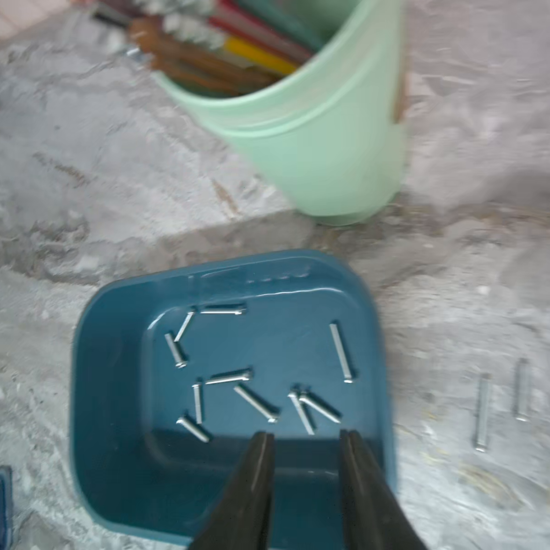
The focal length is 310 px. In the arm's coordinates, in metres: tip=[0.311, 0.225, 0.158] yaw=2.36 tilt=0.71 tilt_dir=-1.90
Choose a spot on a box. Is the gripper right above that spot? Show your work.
Box: pixel (290, 344)
Going straight down, the gripper lands at: (379, 376)
Error right in the image ≈ -0.073 m
Error up in the image ≈ 0.021 m
Image right, in the arm's axes = (cos(yaw), sin(yaw)) = (cos(2.36), sin(2.36)) = (-0.710, 0.704)
Image up, in the arm's axes = (-sin(yaw), cos(yaw)) = (-0.704, -0.710)
Move = error right × image right + error up × image up = -0.073 × (-0.710, 0.704) + 0.021 × (-0.704, -0.710) = (0.037, -0.066) m
New position = tip + move = (0.311, 0.225) + (0.037, -0.066) = (0.348, 0.159) m
Distance to move = √(0.037² + (-0.066)²) = 0.076 m
Lined up (within 0.02 m)? 0.076 ≥ 0.02, so no
